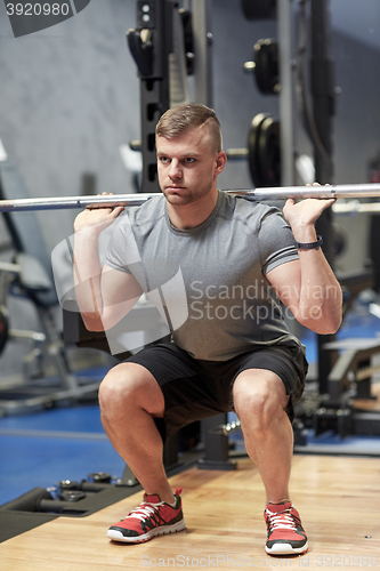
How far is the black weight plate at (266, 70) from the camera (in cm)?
775.4
